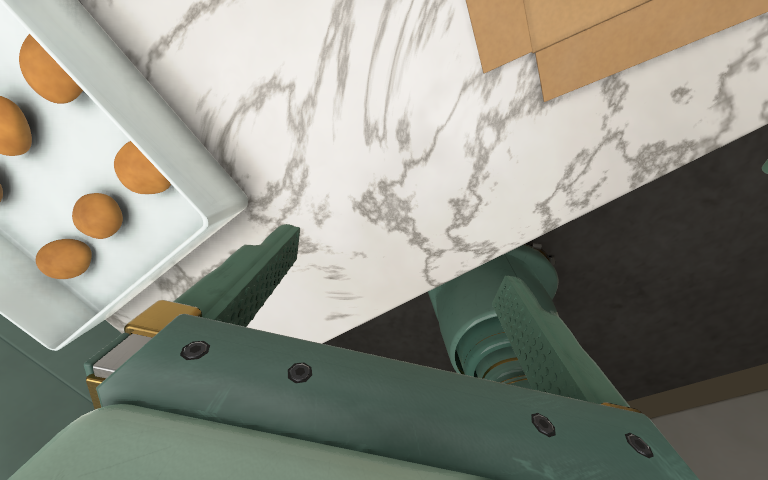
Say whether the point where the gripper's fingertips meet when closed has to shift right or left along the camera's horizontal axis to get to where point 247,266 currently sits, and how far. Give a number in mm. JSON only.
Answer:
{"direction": "left", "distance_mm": 59}

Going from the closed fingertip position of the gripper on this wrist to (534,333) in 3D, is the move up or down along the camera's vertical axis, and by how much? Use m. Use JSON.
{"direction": "down", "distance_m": 0.024}

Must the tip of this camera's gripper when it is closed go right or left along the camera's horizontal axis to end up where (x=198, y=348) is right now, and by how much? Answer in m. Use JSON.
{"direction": "left", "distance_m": 0.045}

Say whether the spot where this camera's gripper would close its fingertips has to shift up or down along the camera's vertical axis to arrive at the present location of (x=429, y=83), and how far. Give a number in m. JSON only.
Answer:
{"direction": "up", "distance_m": 0.192}

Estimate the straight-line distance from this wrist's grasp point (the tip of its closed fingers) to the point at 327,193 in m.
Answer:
0.26

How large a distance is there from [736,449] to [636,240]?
3.576ft

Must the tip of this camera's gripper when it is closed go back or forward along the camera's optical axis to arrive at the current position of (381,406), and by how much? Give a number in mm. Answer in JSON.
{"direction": "back", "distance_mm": 99}

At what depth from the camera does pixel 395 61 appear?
31.1cm

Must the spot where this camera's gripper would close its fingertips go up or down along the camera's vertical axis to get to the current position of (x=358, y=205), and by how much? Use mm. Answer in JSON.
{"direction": "up", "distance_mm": 62}

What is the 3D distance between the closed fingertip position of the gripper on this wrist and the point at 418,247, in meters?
0.25

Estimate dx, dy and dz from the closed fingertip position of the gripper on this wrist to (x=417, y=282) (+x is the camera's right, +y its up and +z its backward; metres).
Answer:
(0.043, -0.050, -0.274)

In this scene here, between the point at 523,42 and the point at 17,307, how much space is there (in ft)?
2.64

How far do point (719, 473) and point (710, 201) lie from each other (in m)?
1.21

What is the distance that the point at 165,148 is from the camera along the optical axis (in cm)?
31.7

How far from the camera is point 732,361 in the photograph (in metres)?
1.30

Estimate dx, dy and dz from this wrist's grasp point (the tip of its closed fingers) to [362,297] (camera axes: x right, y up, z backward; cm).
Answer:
(-4.3, -7.8, -29.7)

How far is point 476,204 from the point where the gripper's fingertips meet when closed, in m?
0.25

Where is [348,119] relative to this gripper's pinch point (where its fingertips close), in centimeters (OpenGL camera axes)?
(-5.2, 16.2, -19.0)

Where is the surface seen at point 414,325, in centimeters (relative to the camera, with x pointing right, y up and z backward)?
(15.6, -43.8, -143.0)

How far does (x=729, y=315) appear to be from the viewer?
121.1 centimetres
